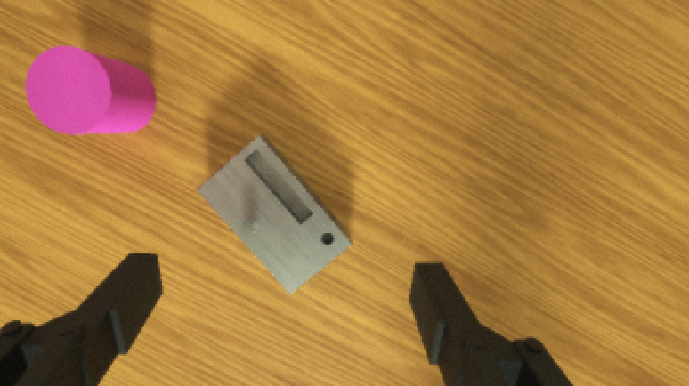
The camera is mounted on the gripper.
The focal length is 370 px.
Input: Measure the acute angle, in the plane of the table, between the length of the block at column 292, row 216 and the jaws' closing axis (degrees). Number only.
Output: 48
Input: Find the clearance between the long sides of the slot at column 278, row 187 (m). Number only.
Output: 0.01
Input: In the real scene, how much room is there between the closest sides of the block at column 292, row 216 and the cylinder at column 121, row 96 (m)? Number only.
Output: 0.05
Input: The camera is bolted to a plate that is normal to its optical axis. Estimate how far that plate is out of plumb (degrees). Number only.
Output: 80
